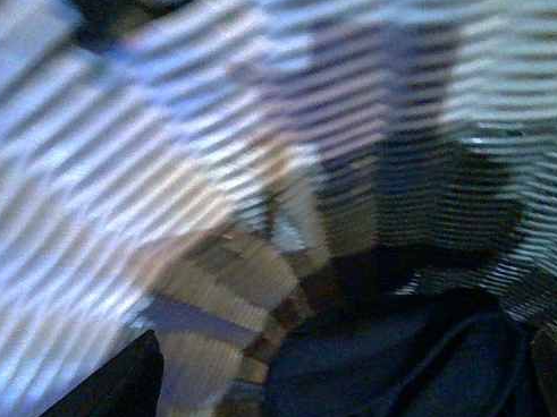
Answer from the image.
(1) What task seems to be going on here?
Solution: The gripper seems to be reaching toward or handling fabric.
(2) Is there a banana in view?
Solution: No, there isn't.
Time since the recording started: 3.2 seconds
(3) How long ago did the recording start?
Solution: 3.2 seconds ago
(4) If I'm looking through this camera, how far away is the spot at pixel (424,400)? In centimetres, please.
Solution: It's roughly 29.0 cm from the lens.
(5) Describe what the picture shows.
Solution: A blurry close-up of ribbed, patterned material in white, tan and dark blue, with a dark, fabric-like item in front of it.
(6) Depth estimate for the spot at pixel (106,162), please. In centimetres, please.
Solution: Roughly 14.0 cm.
